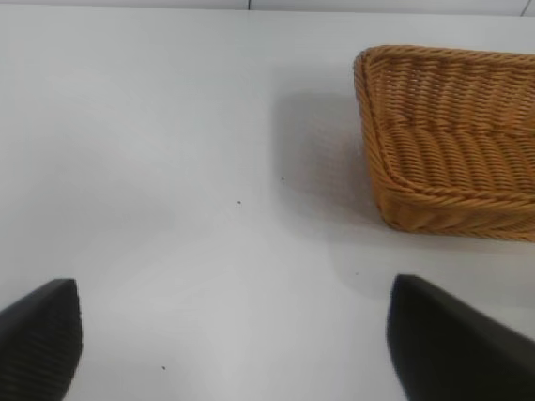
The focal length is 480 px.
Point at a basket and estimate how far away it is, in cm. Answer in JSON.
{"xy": [422, 198], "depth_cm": 36.6}
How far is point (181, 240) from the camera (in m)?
0.429
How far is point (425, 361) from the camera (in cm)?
10.5
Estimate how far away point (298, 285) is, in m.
0.408
